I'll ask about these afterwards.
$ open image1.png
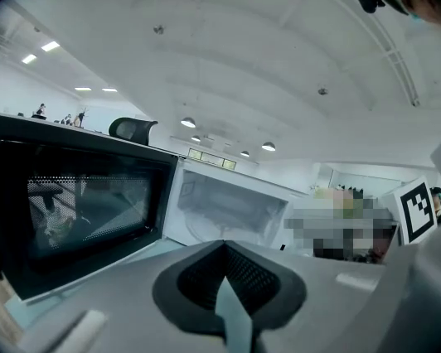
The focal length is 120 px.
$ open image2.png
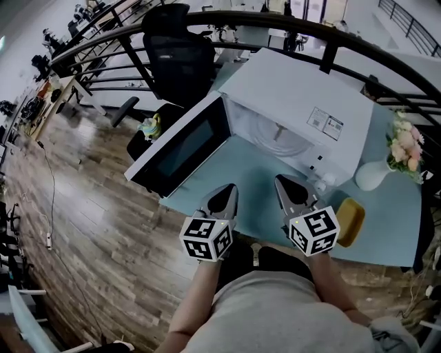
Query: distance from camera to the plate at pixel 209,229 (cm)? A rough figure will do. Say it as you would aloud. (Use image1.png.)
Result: Thirty-nine centimetres.
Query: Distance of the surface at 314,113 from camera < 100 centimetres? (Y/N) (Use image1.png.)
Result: N.
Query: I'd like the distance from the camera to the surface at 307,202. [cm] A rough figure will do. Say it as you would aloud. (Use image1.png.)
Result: Twenty-seven centimetres.
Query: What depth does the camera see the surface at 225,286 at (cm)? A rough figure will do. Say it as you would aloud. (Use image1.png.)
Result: Twenty-three centimetres.
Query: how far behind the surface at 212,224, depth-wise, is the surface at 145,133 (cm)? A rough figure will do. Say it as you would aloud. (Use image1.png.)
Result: Fourteen centimetres.
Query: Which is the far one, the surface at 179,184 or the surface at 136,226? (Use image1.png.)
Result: The surface at 179,184.
